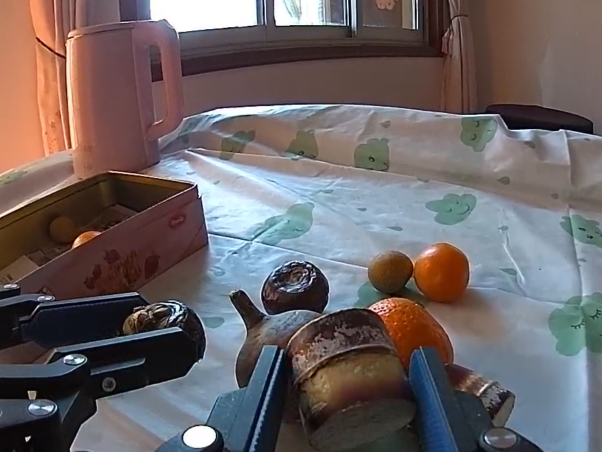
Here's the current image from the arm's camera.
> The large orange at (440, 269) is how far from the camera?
Approximately 234 mm.
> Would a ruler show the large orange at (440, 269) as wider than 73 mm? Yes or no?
No
